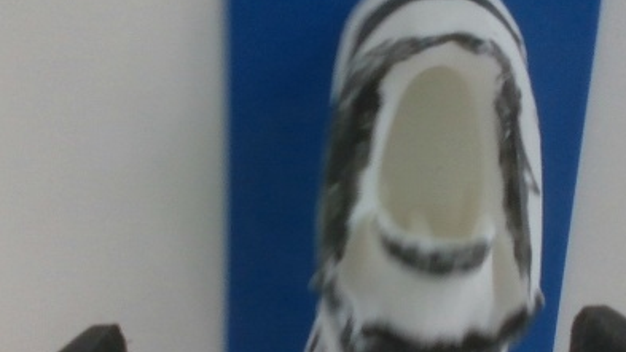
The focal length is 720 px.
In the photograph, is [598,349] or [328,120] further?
[328,120]

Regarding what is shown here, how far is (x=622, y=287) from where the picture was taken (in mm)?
209

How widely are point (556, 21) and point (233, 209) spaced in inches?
4.25

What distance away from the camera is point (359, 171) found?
6.63 inches

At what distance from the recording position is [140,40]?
0.214 meters

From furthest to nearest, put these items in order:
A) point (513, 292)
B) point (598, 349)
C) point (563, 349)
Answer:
point (563, 349)
point (513, 292)
point (598, 349)

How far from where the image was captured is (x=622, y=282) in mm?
209

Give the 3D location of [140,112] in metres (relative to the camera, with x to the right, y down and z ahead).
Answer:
(-0.051, -0.019, 0.219)

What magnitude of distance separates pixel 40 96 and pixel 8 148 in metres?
0.020

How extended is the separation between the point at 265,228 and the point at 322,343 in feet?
0.192

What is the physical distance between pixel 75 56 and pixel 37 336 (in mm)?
92

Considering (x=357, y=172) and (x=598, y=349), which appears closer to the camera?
(x=598, y=349)

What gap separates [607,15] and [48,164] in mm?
169

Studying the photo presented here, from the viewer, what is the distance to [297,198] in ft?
0.711

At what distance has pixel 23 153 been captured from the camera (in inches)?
8.86

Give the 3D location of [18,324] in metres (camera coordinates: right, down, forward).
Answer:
(-0.095, 0.048, 0.237)

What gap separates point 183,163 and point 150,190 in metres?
0.014

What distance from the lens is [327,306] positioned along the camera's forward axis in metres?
0.163

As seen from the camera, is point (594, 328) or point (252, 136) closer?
point (594, 328)

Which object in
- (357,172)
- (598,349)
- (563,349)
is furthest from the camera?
(563,349)

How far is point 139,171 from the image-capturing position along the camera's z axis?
0.223m

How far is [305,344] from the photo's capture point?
22.4cm

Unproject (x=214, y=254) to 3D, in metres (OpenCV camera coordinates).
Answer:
(-0.031, 0.024, 0.224)
